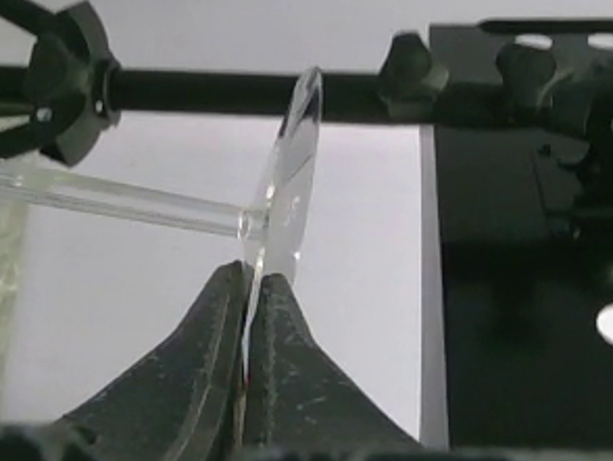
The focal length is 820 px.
If I'm looking through this camera, how far away is point column 443, row 424? Round it. Tell me briefly.
=> Looks like 10 inches.
What's the distance from my viewpoint to point column 597, row 26? Round it. Tell me briefly.
=> Looks like 19 inches.
What's the z-distance of point column 409, row 284 from the camera? Round it. Tell me briefly.
=> About 37 inches from the camera.
How far into the scene is point column 199, row 257, counting from the camera? Round it. Tell me briefly.
=> Roughly 37 inches from the viewpoint.
